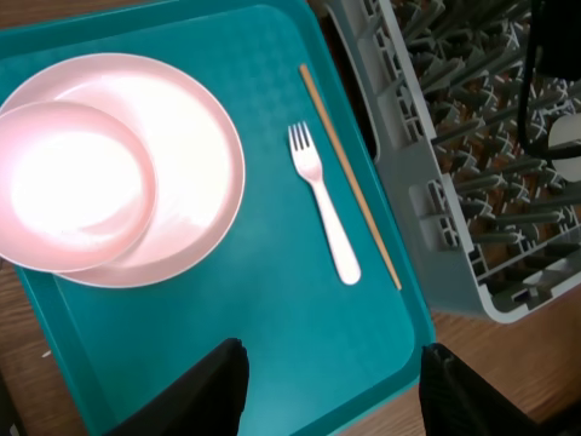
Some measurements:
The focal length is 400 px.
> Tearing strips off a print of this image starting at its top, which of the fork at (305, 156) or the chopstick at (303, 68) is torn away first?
The chopstick.
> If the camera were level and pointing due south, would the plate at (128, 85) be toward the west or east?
East.
